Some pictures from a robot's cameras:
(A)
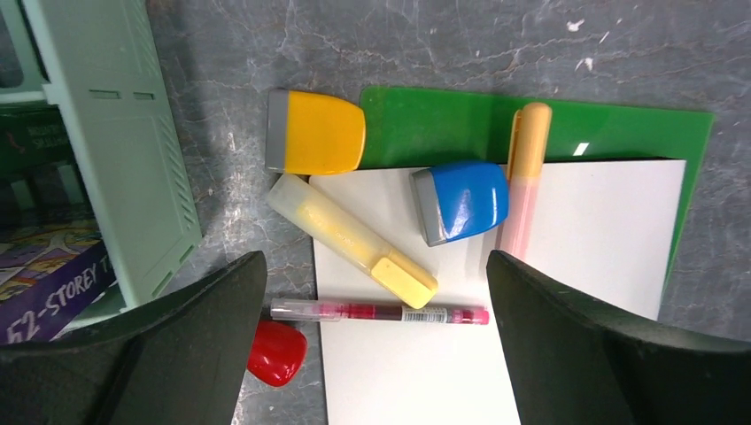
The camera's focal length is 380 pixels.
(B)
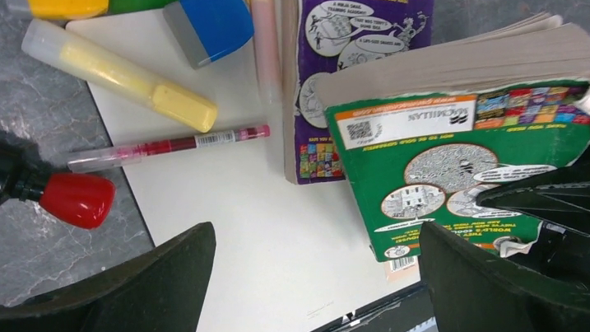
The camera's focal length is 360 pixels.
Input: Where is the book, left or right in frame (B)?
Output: right
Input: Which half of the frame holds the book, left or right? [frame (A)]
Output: left
